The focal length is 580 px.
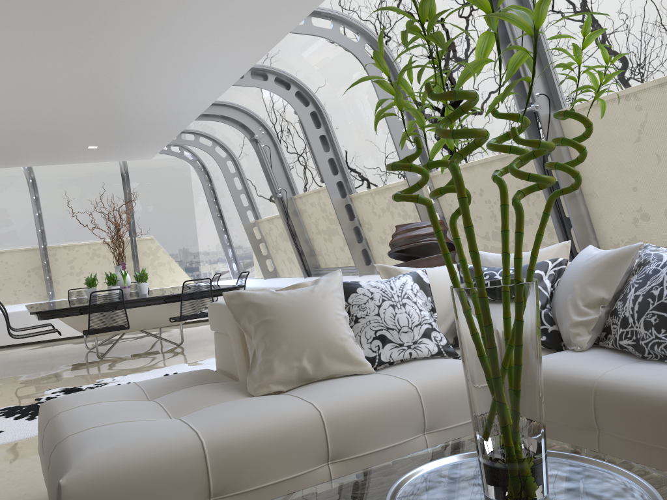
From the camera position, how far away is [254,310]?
8.83ft

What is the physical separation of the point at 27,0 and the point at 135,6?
2.21 feet

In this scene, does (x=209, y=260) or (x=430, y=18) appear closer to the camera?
(x=430, y=18)

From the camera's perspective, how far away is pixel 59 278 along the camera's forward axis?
1066cm

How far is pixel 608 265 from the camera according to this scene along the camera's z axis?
104 inches

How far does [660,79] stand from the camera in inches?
141

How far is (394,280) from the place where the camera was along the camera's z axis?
2.99 m

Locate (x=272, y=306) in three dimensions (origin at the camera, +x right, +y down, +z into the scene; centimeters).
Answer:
(-28, 26, 267)

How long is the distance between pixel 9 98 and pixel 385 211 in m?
4.03

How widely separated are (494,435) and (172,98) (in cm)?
577

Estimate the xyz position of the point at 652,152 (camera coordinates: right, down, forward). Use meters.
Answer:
(2.11, -0.65, 3.82)

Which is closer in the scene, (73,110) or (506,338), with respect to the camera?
(506,338)

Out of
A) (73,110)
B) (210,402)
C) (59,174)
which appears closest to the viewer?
(210,402)

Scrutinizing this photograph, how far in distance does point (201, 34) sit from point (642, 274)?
368 cm

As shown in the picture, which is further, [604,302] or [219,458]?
[604,302]

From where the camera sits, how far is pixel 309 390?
2.45 metres

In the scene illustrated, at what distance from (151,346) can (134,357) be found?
33.5 inches

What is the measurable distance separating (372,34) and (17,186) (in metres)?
7.59

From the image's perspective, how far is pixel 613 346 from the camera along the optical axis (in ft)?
8.30

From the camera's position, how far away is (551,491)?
1.39 metres

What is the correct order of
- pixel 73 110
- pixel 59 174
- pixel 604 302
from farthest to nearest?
1. pixel 59 174
2. pixel 73 110
3. pixel 604 302

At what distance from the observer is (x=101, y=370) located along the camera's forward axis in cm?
655

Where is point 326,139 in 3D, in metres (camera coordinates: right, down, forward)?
(-0.09, -1.35, 7.09)
